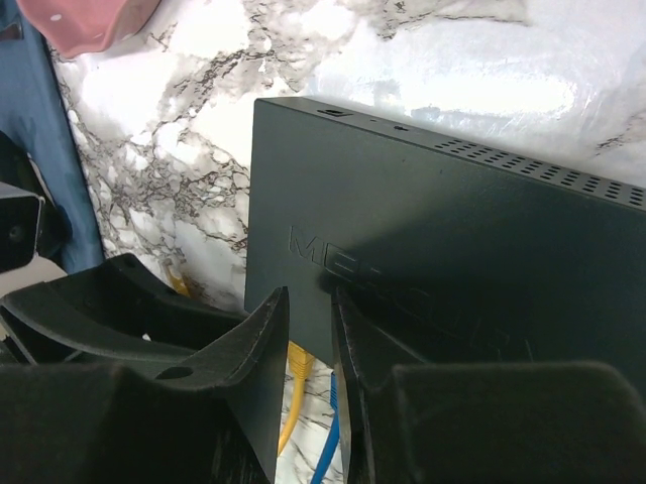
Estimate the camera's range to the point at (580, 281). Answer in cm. 9.8 cm
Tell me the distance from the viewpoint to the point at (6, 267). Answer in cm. 20.1 cm
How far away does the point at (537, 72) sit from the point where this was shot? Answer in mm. 112 mm
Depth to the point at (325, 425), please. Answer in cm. 22.4 cm
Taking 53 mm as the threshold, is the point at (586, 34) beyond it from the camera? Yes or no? yes
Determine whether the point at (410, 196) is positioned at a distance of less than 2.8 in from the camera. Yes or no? no
